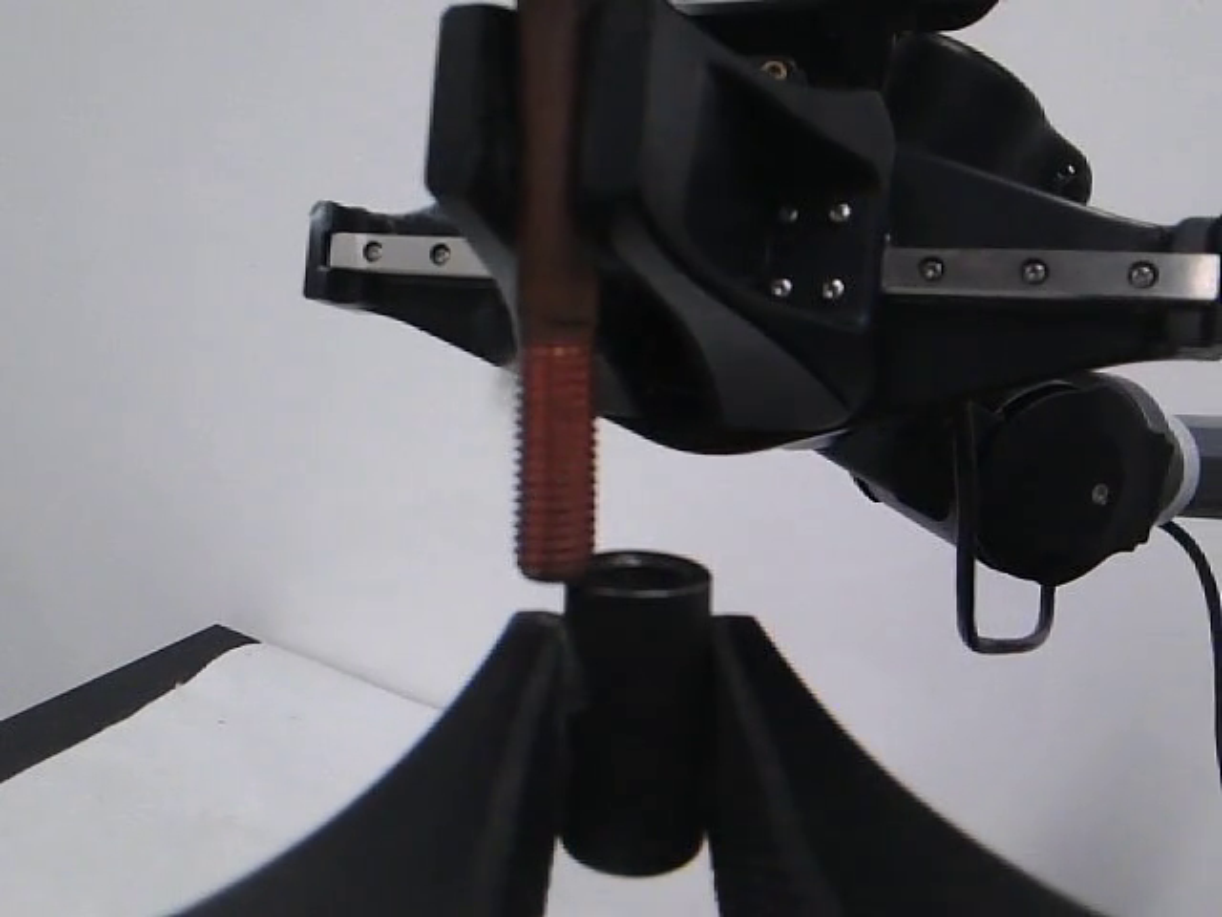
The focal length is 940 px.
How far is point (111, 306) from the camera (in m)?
0.808
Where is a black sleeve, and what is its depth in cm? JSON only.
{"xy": [640, 717], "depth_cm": 9.8}
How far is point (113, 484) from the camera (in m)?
0.850
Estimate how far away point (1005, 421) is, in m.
0.264
